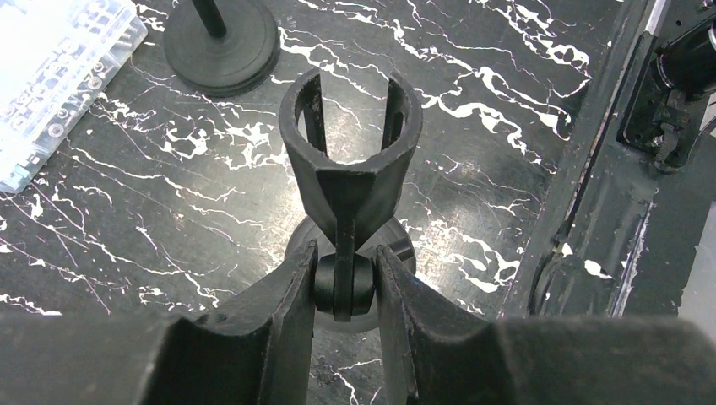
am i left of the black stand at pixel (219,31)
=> no
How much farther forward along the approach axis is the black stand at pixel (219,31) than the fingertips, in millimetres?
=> Approx. 252 millimetres.
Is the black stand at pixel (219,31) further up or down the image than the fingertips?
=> Up.
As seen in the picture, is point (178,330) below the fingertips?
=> Yes.
